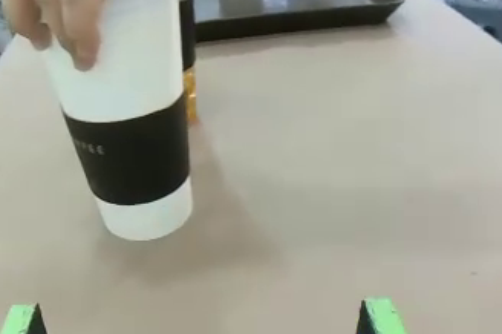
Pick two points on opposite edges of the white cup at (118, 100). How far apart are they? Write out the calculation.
Physical size ≈ 7.1 cm
Edge pixels: (59, 104), (185, 97)
Size in pixels = sqrt((185 - 59)^2 + (104 - 97)^2) = 126 px
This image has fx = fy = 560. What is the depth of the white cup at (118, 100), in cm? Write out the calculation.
Depth = focal length * physical size / size in pixels = 560 * 7.1 / 126 = 31.6 cm
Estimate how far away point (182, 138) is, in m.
0.33
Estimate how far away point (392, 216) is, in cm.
34.2
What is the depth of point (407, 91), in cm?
48.4
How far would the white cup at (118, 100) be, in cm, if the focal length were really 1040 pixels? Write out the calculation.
Depth = focal length * physical size / size in pixels = 1040 * 7.1 / 126 = 58.6 cm
